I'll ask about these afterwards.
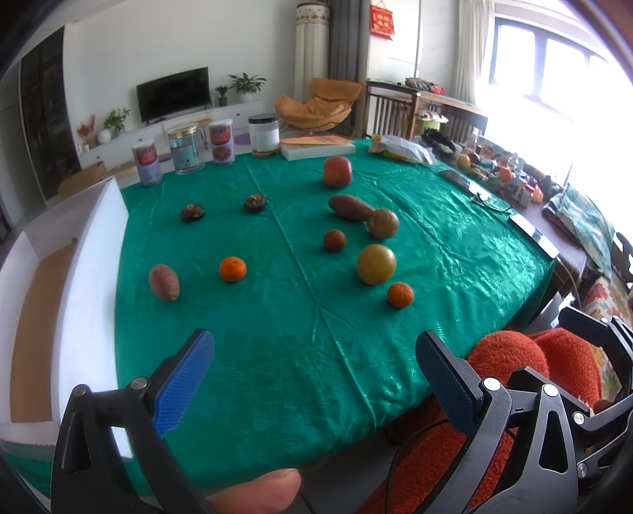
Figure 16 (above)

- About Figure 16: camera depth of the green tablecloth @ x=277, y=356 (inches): 9
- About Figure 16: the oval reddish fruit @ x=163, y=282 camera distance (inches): 10
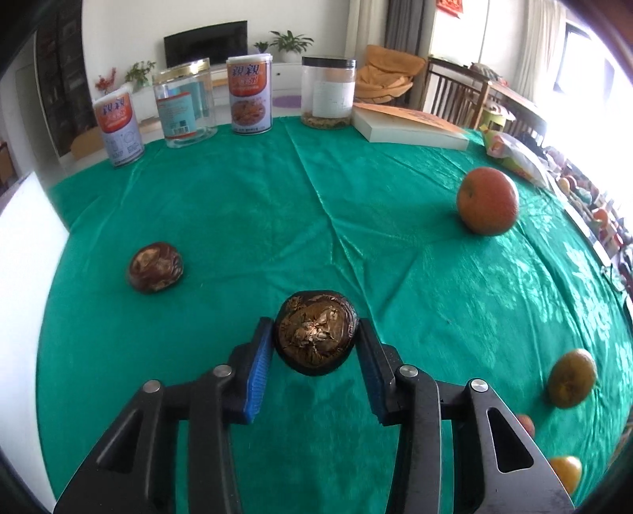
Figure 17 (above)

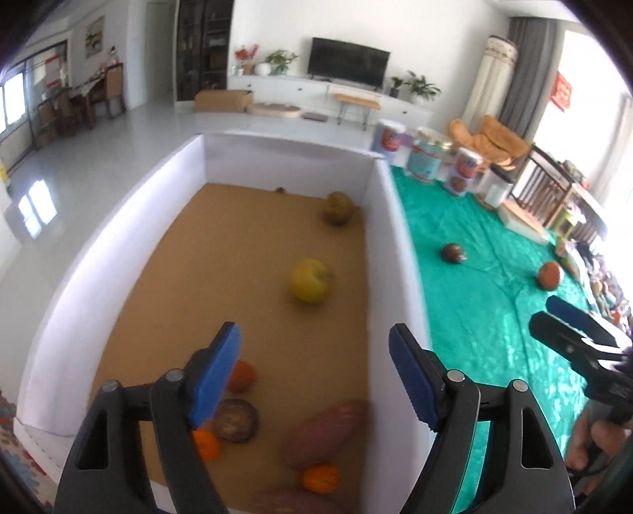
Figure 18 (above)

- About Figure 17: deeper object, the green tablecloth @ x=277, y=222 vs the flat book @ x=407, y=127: flat book
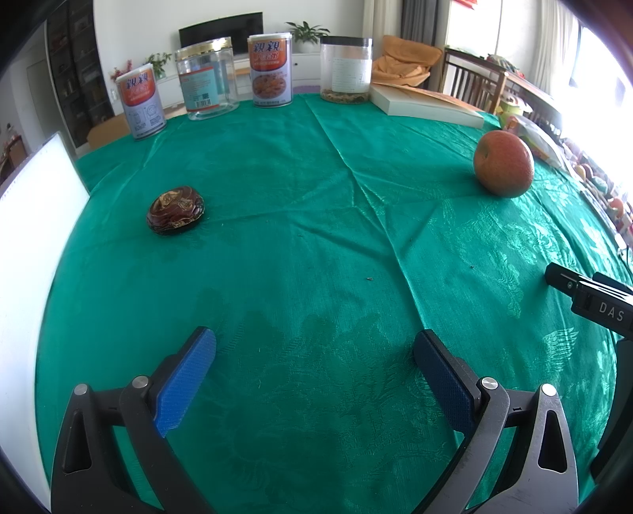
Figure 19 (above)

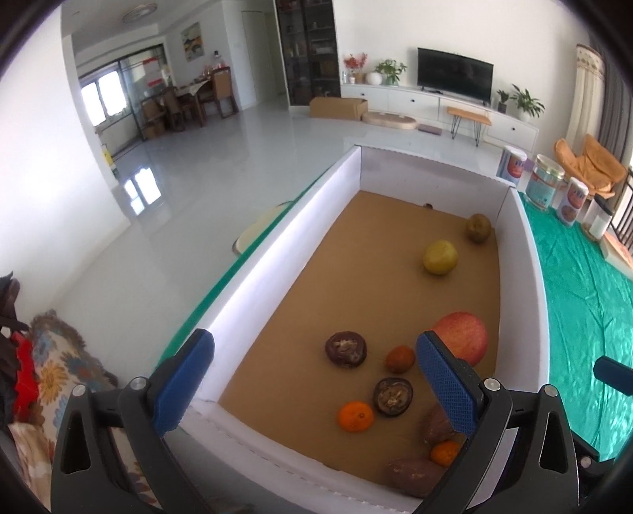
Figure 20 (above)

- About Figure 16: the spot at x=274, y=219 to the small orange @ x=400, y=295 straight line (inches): 9
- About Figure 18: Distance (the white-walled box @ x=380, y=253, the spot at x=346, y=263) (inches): 2
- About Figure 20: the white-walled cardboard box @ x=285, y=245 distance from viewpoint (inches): 10
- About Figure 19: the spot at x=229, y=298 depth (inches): 5
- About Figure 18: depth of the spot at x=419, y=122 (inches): 89
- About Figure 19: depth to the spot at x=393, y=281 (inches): 5
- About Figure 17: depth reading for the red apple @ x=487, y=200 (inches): 7
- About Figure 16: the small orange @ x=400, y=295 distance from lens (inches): 11
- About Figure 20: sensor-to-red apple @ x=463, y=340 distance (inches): 7
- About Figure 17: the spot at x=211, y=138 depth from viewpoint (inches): 12
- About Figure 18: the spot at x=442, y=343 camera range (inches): 10
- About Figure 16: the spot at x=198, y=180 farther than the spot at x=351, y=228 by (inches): 5
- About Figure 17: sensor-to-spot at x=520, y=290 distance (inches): 6
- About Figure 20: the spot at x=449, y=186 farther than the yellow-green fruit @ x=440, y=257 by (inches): 3
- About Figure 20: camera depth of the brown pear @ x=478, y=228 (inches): 12
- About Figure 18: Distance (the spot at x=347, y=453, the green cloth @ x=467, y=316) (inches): 10
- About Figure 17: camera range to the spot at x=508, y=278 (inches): 7
